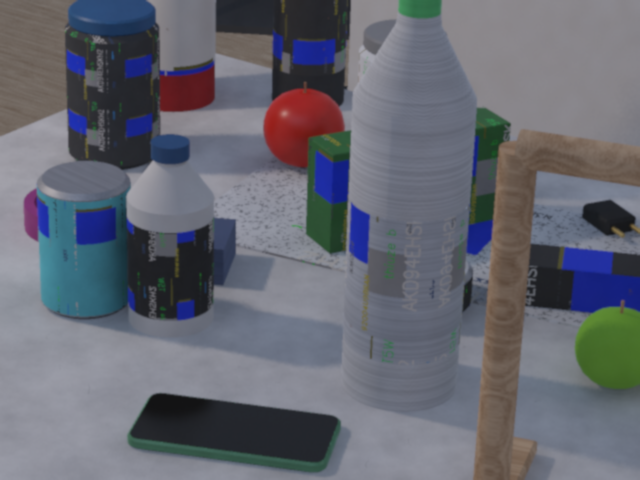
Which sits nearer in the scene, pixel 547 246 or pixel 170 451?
pixel 170 451

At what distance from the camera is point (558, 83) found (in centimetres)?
217.4

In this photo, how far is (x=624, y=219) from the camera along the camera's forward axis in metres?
1.651

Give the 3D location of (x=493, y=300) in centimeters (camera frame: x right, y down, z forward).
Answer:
(11.1, 3.9, 118.0)

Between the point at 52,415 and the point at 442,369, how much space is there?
288 mm

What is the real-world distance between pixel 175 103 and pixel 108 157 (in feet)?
0.553

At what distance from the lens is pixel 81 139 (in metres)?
1.747

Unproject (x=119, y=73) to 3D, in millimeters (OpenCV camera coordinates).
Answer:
(-185, -154, 1710)

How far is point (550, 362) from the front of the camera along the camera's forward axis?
1.444 metres

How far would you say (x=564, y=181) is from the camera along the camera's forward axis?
1767mm

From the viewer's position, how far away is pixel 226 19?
9.248ft

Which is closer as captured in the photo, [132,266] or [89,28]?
[132,266]

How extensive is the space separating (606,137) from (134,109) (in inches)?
26.18

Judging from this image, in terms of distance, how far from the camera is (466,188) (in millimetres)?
1318

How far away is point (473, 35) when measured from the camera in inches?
87.42

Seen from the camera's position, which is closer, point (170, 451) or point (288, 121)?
point (170, 451)

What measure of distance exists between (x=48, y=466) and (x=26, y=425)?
0.192ft

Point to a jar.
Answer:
[112,81]
